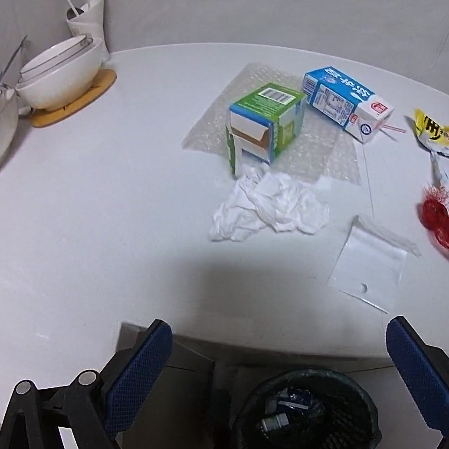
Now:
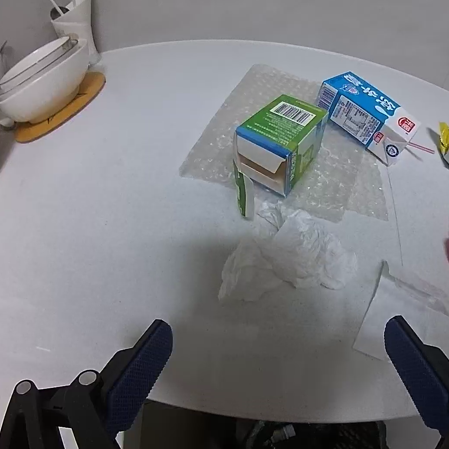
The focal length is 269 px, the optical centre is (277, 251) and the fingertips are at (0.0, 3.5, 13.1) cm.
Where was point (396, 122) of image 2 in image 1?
[369, 106]
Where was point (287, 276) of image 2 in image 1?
[267, 219]
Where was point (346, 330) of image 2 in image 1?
[321, 269]
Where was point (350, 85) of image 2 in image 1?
[330, 76]
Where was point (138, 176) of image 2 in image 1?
[146, 150]
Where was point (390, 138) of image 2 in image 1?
[363, 118]
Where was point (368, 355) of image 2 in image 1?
[342, 291]
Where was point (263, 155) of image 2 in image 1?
[250, 126]
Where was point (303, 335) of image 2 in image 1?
[281, 270]
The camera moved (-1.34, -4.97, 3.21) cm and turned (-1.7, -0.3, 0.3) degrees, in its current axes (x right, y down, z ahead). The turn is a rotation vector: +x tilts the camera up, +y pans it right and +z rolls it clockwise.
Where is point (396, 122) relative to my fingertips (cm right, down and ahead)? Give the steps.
Same point in image 1: (369, 106)
Lens distortion: too large to triangulate
Estimated depth ≈ 23.4 cm
Right of the camera ≈ 12.2 cm
Down from the camera ≈ -13.2 cm
From the fingertips = (right, down, depth) - fingertips = (12.2, -13.2, 23.4) - (0.0, 3.5, 13.1) = (12.2, -16.7, 10.3) cm
Would closing now pinch that exact spot? no
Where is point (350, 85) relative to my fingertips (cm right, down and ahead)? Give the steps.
Same point in image 1: (330, 76)
Lens distortion: too large to triangulate
Estimated depth ≈ 24.3 cm
Right of the camera ≈ 8.0 cm
Down from the camera ≈ -18.0 cm
From the fingertips = (right, down, depth) - fingertips = (8.0, -18.0, 24.3) - (0.0, 3.5, 13.1) = (8.0, -21.5, 11.2) cm
Would closing now pinch that exact spot? no
